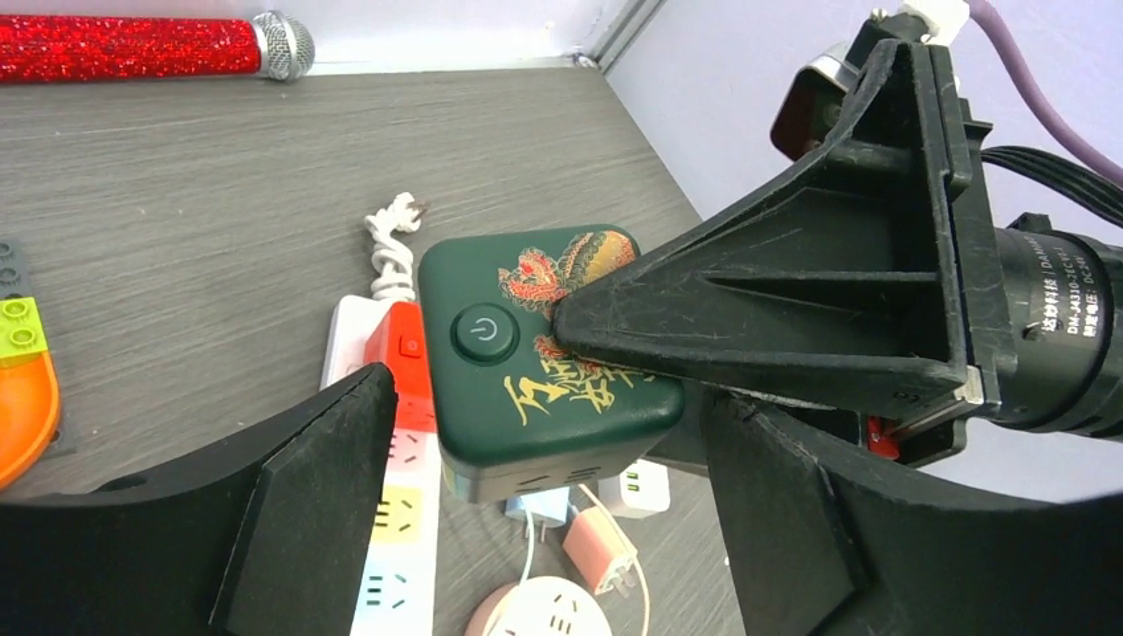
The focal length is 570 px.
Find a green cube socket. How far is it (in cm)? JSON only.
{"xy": [551, 418], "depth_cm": 12.1}
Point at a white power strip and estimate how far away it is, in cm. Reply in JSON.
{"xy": [399, 573], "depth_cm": 33.0}
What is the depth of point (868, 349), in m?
0.12
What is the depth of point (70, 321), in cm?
32.4
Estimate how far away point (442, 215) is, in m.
0.51
